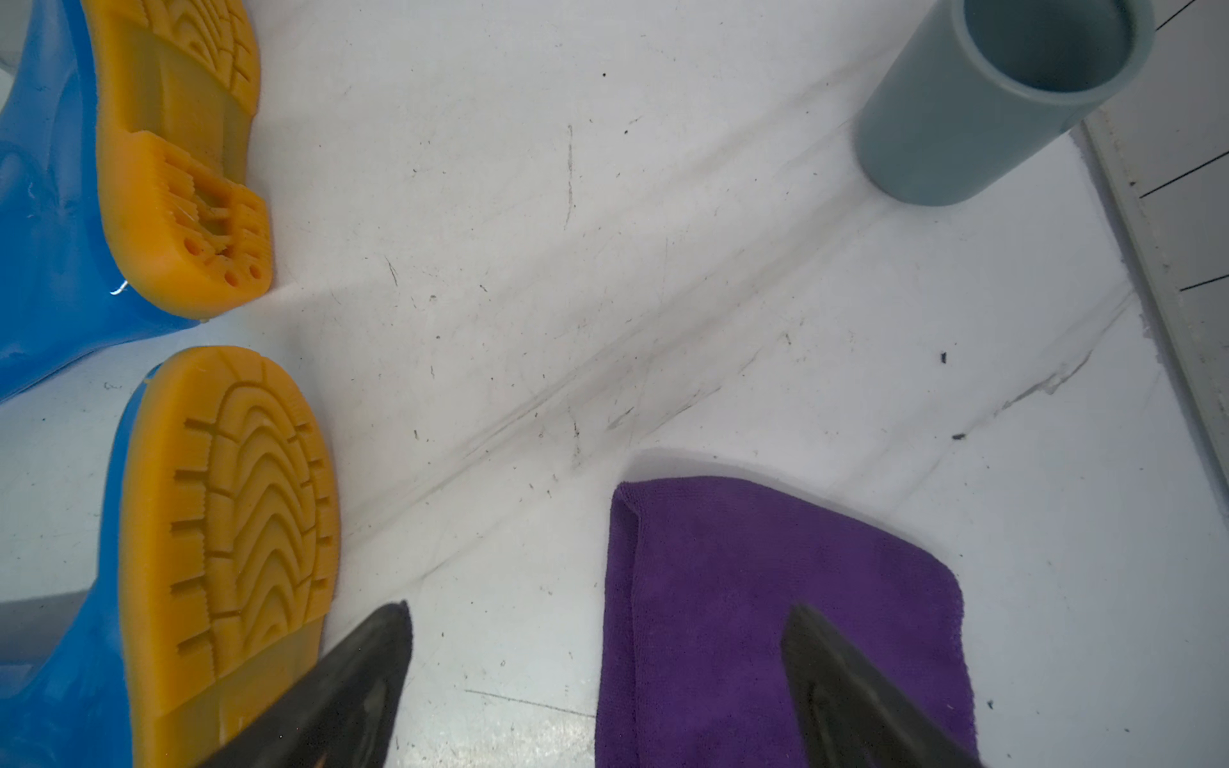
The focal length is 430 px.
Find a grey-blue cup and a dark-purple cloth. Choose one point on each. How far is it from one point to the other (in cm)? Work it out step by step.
Grey-blue cup: pixel (936, 116), depth ≈ 19.0 cm
Dark-purple cloth: pixel (723, 550), depth ≈ 20.0 cm
Difference in the image plane ≈ 20.5 cm
Depth difference = 20.0 - 19.0 = 1.0 cm
Distance = sqrt(difference in the image plane^2 + depth difference^2) = sqrt(20.5^2 + 1.0^2) = 20.5 cm
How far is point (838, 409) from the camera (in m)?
0.22
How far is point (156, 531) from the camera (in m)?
0.13
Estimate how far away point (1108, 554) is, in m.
0.20
